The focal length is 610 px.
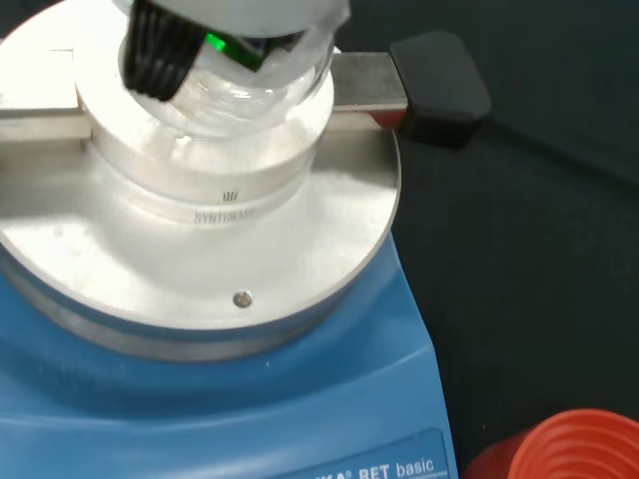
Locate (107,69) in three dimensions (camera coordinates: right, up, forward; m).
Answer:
(-0.062, 0.050, 0.178)

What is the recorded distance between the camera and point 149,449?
0.18 meters

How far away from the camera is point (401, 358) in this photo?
21.9cm

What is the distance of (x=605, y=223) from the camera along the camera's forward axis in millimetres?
368

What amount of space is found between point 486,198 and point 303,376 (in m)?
0.19

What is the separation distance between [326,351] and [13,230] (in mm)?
107

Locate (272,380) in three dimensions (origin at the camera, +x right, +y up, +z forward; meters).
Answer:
(-0.017, -0.047, 0.205)

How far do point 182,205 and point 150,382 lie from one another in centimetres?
5.8

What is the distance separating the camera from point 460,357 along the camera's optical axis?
0.980 feet

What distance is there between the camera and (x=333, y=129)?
0.692ft

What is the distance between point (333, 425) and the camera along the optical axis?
203 millimetres

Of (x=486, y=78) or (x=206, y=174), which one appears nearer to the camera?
(x=206, y=174)

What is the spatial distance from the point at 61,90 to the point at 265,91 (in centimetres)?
6.1

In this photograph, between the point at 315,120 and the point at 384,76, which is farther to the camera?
the point at 384,76

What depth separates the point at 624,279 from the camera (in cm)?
35.0

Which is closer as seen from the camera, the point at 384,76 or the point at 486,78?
the point at 384,76

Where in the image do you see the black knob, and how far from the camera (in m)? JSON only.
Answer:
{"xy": [439, 74], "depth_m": 0.215}

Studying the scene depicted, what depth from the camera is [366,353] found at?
21.9 centimetres
